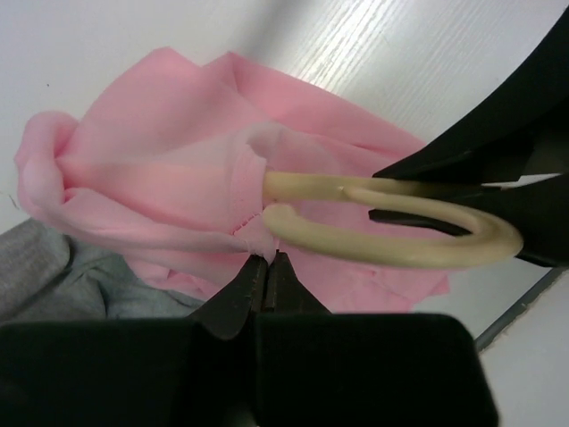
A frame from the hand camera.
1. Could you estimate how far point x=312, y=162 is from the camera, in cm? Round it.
29 cm
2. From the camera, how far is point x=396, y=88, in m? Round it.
0.31 m
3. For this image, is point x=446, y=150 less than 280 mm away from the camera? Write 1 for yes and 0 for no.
1
